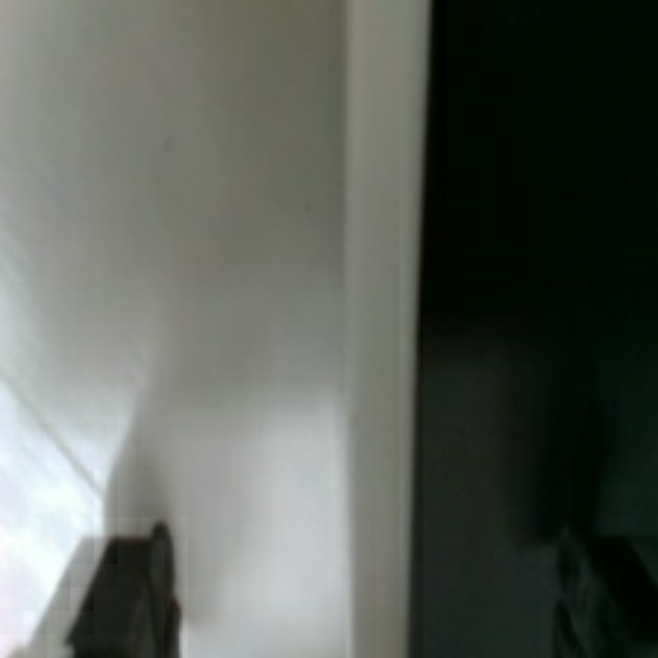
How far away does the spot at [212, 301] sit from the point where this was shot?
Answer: 7.9cm
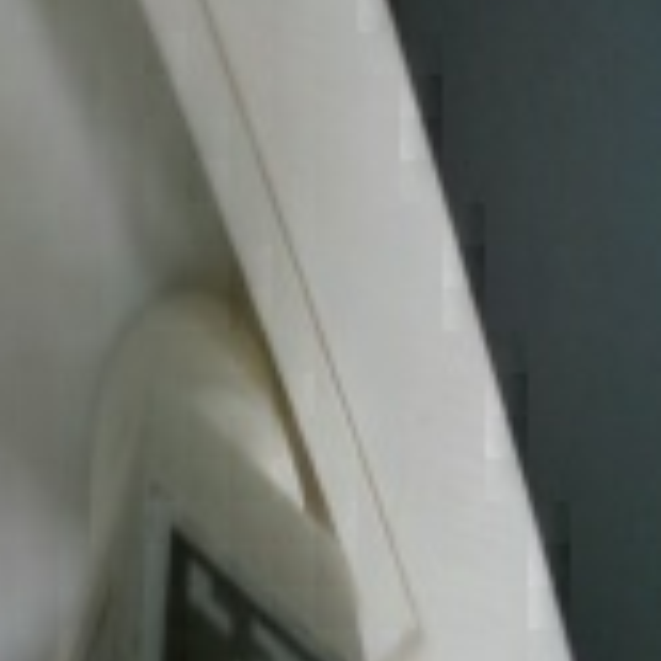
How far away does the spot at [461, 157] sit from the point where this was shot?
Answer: 15.5cm
